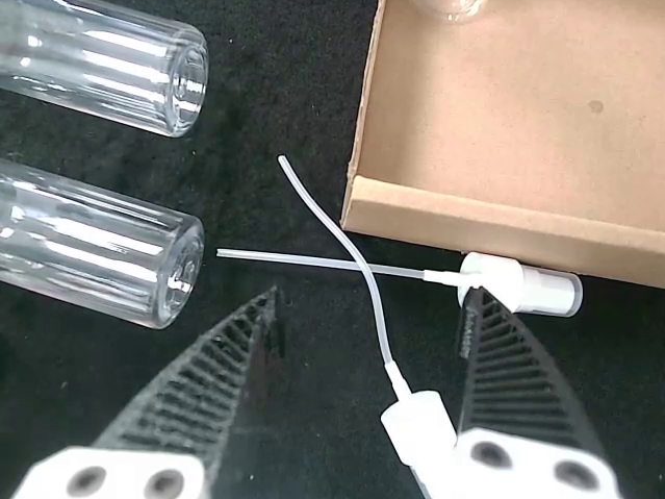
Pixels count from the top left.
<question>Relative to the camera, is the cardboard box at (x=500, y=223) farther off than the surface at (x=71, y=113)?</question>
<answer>No</answer>
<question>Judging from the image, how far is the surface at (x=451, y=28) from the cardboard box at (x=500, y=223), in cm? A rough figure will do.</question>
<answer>11 centimetres</answer>
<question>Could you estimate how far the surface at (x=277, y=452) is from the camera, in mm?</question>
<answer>180 millimetres</answer>
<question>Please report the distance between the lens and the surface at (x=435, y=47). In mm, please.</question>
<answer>211 millimetres</answer>
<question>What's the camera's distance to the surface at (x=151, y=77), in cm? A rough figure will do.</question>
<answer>16 centimetres</answer>
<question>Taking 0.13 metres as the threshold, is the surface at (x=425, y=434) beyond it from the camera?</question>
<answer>Yes</answer>
